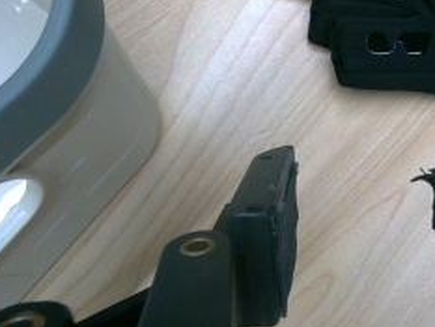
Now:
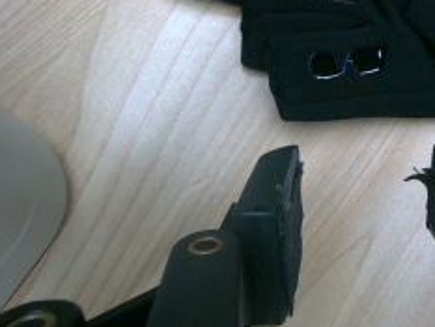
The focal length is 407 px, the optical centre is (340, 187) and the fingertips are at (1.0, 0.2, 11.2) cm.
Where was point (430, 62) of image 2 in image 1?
out of view
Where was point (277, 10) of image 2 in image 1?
out of view
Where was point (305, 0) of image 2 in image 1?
out of view
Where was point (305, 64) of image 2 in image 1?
[363, 41]
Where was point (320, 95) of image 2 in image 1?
[373, 67]
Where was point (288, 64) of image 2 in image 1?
[349, 39]
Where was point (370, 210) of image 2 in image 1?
[405, 170]
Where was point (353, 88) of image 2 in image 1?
[400, 65]
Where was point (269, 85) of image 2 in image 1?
[331, 57]
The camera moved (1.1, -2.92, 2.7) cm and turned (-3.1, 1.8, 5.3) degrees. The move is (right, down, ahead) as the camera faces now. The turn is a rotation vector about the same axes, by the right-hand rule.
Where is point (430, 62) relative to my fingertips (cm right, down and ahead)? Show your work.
In image 1: out of view, so can't triangulate
Depth by eye: about 15.7 cm
Right of the camera = (x - centre x) * depth / focal length = (430 - 340) * 15.7 / 407 = 3.5 cm
Down from the camera = (y - centre y) * depth / focal length = (62 - 187) * 15.7 / 407 = -4.8 cm
Offset = (right, down, depth) - fingertips = (3.5, -4.8, 15.7) - (1.0, 0.2, 11.2) = (2.5, -5.0, 4.5) cm
Between the fingers? no
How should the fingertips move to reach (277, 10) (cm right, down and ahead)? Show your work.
In image 1: out of view, so can't triangulate
Depth by eye: about 15.3 cm
Right of the camera = (x - centre x) * depth / focal length = (277 - 340) * 15.3 / 407 = -2.4 cm
Down from the camera = (y - centre y) * depth / focal length = (10 - 187) * 15.3 / 407 = -6.7 cm
Offset = (right, down, depth) - fingertips = (-2.4, -6.7, 15.3) - (1.0, 0.2, 11.2) = (-3.4, -6.9, 4.1) cm
Between the fingers? no
